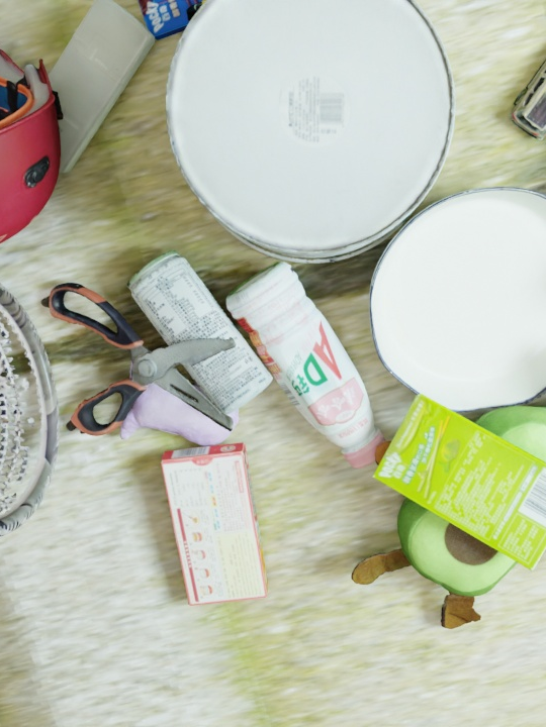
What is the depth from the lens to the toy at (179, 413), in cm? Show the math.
Edge pixels: (138, 397), (221, 443)
Physical size parallel to the image plane ≈ 8.7 cm
Size in pixels = √((221 - 138)² + (443 - 397)²) = 95 px
Focal length ≈ 930 px
Depth = focal length · physical size / size in pixels = 930 · 8.7 / 95 = 85.2 cm
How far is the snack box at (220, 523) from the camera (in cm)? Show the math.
Edge pixels: (203, 446), (229, 601)
Physical size parallel to the image plane ≈ 14.9 cm
Size in pixels = √((229 - 203)² + (601 - 446)²) = 157 px
Depth = focal length · physical size / size in pixels = 930 · 14.9 / 157 = 88.3 cm
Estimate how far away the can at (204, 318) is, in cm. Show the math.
Edge pixels: (148, 263), (249, 401)
Physical size parallel to the image plane ≈ 15.1 cm
Size in pixels = √((249 - 148)² + (401 - 263)²) = 171 px
Depth = focal length · physical size / size in pixels = 930 · 15.1 / 171 = 82.1 cm
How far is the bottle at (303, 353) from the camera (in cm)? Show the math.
Edge pixels: (251, 278), (373, 461)
Physical size parallel to the image plane ≈ 19.8 cm
Size in pixels = √((373 - 251)² + (461 - 278)²) = 220 px
Depth = focal length · physical size / size in pixels = 930 · 19.8 / 220 = 83.7 cm
